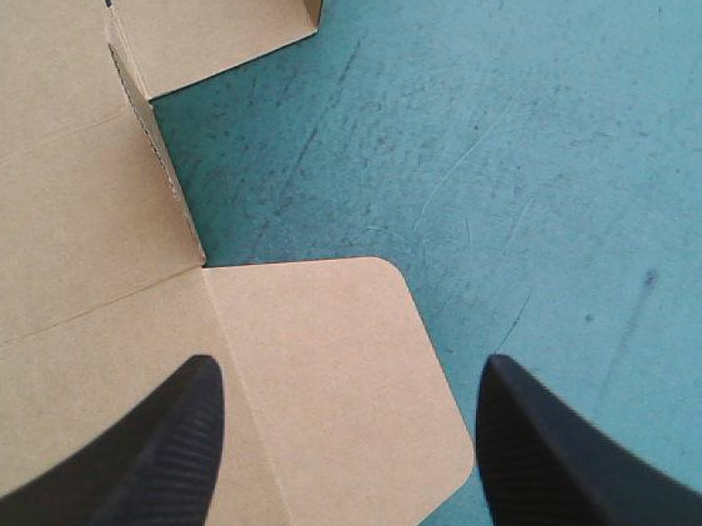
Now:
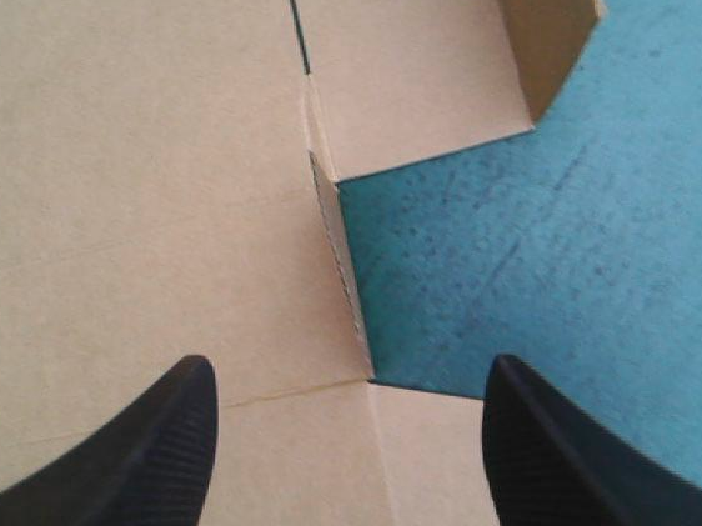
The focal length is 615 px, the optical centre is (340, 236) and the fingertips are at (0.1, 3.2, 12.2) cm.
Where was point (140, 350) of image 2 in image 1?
out of view
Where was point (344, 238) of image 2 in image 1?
[164, 148]
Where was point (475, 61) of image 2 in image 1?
out of view
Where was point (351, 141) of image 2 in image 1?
[159, 61]
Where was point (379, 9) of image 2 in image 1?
out of view
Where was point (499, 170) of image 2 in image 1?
[292, 71]
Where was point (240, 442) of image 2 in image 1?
[86, 348]
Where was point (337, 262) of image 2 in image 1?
[162, 168]
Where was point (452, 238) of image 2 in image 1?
[261, 133]
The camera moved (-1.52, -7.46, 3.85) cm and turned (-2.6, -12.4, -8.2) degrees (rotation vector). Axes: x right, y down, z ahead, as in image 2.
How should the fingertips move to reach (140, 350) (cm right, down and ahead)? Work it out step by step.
In image 1: out of view, so can't triangulate
Estimated depth ≈ 33.7 cm
Right of the camera ≈ -10.8 cm
Down from the camera ≈ 6.2 cm
From the fingertips = (right, down, depth) - fingertips = (-10.8, 6.2, 33.7) - (0.1, 3.2, 12.2) = (-10.9, 3.0, 21.5) cm
Would closing now pinch that exact spot? no
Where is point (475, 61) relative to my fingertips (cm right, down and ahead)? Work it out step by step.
In image 1: out of view, so can't triangulate
Estimated depth ≈ 31.1 cm
Right of the camera = (x - centre x) × depth / focal length = (475 - 340) × 31.1 / 615 = 6.8 cm
Down from the camera = (y - centre y) × depth / focal length = (61 - 236) × 31.1 / 615 = -8.8 cm
From the fingertips = (right, down, depth) - fingertips = (6.8, -8.8, 31.1) - (0.1, 3.2, 12.2) = (6.7, -12.0, 18.9) cm
Would closing now pinch that exact spot? no
